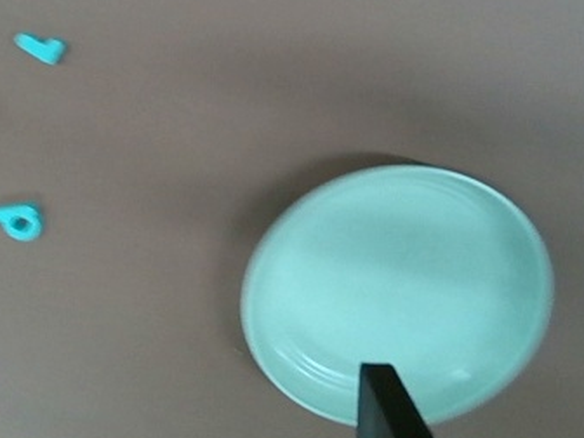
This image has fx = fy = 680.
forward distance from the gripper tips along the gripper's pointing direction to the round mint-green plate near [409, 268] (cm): 27.9
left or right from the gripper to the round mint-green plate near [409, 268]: right
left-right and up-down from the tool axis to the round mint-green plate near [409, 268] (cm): 14.6 to the right, 6.4 down
